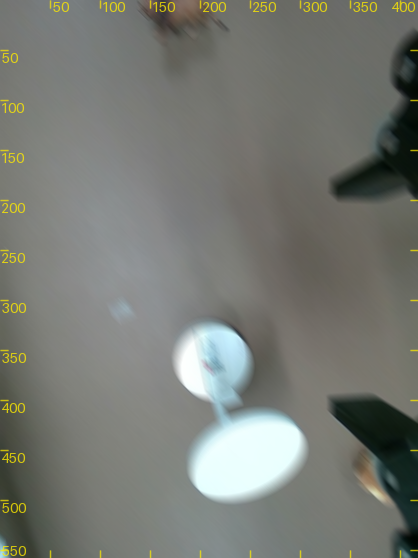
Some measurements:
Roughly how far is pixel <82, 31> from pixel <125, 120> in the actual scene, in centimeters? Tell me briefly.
I'd say 14.2 cm.
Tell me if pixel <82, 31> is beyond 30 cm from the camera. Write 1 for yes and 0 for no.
1
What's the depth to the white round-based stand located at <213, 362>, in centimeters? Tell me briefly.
It's about 53.8 cm away.
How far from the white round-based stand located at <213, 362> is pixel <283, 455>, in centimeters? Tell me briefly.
About 21.4 cm apart.
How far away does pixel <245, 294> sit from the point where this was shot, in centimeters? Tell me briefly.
The depth is 56.3 cm.
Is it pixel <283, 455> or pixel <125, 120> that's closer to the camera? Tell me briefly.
Pixel <283, 455> is in front.
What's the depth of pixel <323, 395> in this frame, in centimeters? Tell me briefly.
Roughly 59.3 cm.
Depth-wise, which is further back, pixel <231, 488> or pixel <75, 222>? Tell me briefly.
Pixel <75, 222>.
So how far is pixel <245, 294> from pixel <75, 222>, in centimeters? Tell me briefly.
Roughly 29.4 cm.
